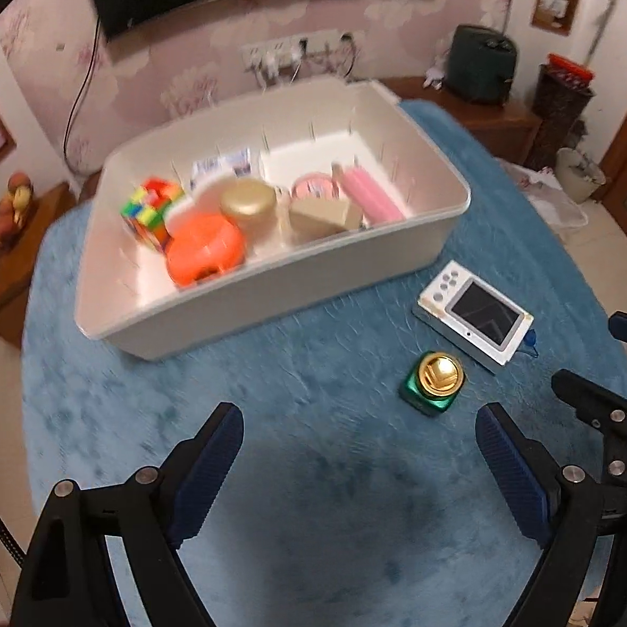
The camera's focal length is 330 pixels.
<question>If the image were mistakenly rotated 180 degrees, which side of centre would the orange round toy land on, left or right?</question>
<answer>right</answer>
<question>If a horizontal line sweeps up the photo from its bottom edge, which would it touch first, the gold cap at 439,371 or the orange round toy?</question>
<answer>the gold cap</answer>
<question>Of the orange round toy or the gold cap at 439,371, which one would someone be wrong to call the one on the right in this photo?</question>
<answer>the orange round toy</answer>
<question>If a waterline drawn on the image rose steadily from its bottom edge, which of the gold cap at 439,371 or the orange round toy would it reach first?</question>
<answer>the gold cap</answer>
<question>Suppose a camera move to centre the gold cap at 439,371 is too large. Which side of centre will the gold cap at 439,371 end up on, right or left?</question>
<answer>left</answer>
